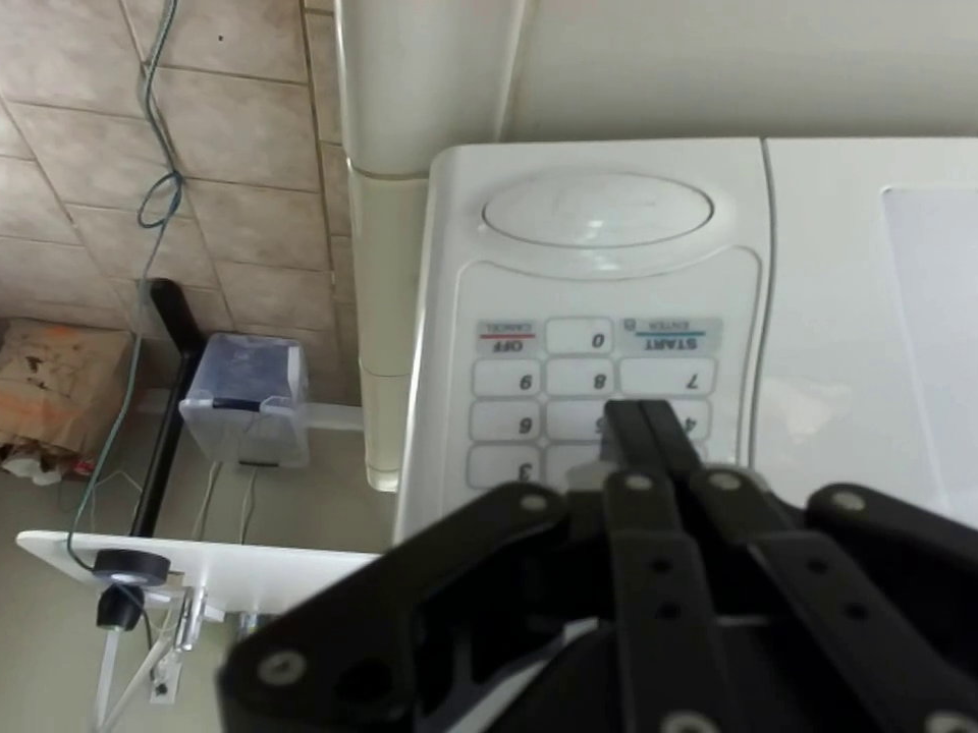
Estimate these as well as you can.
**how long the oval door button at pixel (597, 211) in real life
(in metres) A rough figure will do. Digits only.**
0.06

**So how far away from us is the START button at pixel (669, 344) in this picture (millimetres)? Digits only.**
190

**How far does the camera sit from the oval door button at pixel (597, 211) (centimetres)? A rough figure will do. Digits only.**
21

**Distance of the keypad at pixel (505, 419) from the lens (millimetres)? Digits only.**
185

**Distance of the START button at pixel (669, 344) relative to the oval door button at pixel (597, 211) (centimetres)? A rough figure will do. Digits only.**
5

